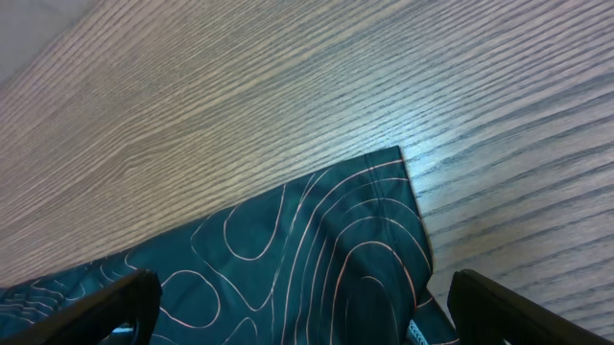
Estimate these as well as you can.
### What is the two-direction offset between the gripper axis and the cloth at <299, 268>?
The in-plane displacement from the gripper axis to the cloth at <299, 268> amounts to 0.3 cm left and 6.9 cm down.

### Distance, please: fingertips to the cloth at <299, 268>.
From the fingertips, the distance to the cloth at <299, 268> comes to 10.8 cm.

